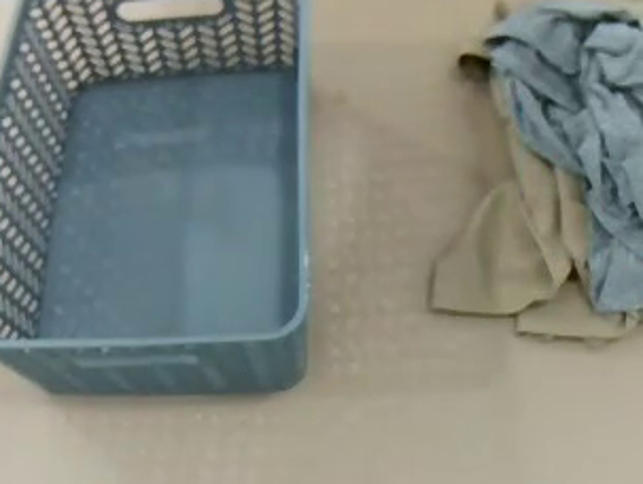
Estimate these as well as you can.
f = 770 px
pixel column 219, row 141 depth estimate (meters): 0.624
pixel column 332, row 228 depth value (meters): 0.589
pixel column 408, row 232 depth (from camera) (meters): 0.583
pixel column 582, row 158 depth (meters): 0.531
